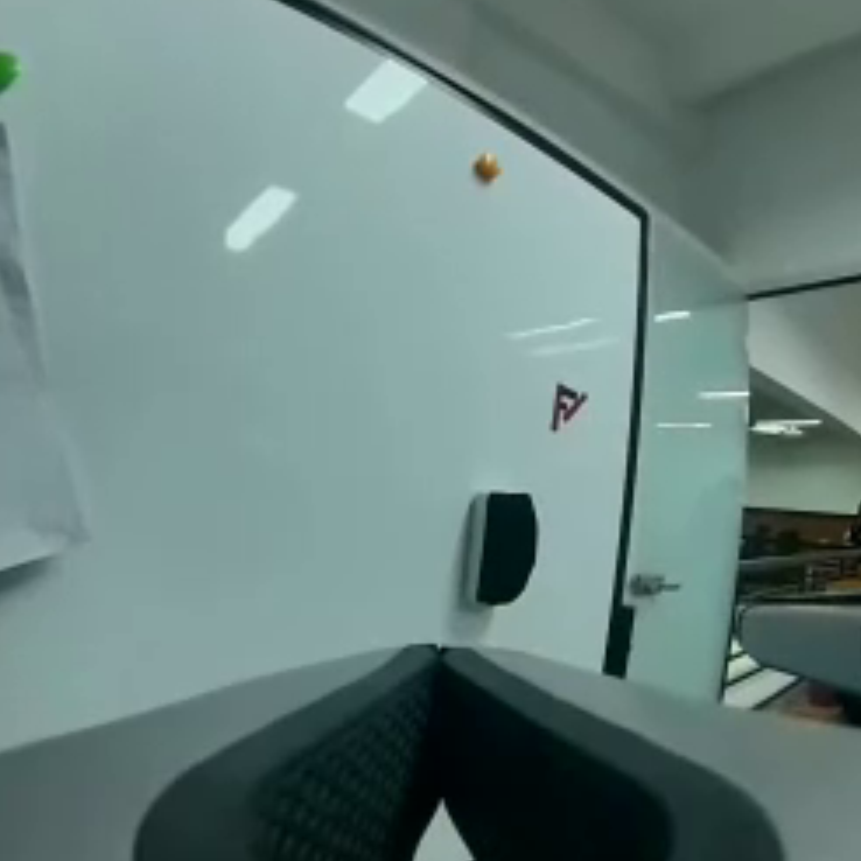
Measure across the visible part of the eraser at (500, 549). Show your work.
Physical size: about 11.8 cm
Edge pixels: (496, 605), (505, 490)
Apparent size = sqrt((505 - 496)^2 + (605 - 490)^2) = 115 px
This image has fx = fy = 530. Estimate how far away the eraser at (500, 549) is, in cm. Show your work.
Depth = focal length * physical size / apparent size = 530 * 11.8 / 115 = 54.4 cm
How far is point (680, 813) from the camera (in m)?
0.051
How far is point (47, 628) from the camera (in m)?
0.306
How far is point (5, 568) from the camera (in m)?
0.287
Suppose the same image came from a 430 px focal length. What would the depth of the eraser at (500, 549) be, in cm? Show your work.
Depth = focal length * physical size / apparent size = 430 * 11.8 / 115 = 44.1 cm
